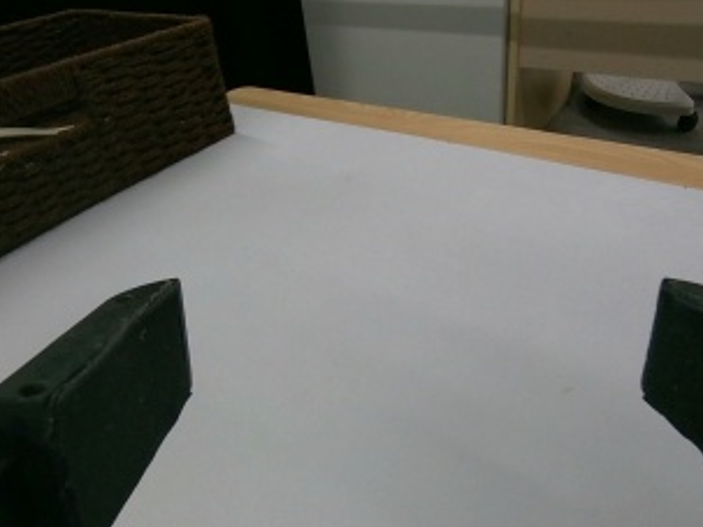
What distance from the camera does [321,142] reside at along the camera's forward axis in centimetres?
51.3

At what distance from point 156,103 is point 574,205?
15.07 inches

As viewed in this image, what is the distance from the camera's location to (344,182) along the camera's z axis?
17.32 inches

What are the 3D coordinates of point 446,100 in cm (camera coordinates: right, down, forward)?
(30.5, -52.0, 160.5)

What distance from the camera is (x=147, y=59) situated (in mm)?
463

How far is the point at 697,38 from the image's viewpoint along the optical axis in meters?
1.153

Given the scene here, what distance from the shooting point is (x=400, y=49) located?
1.595m

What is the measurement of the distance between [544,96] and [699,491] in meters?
1.715

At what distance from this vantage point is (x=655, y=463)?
0.685 feet

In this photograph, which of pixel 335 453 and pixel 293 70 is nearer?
pixel 335 453

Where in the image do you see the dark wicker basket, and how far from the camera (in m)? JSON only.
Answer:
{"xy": [19, 138], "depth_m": 0.406}

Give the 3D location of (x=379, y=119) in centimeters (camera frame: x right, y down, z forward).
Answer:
(3.3, -16.7, 58.6)

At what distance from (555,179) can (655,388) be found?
1.102 ft

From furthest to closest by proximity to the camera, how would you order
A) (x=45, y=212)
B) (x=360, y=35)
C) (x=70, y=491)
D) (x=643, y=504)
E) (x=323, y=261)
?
(x=360, y=35)
(x=45, y=212)
(x=323, y=261)
(x=643, y=504)
(x=70, y=491)

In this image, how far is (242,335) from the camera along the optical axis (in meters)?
0.308

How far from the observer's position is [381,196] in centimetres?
41.3

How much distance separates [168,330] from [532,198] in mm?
343

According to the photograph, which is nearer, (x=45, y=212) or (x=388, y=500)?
(x=388, y=500)
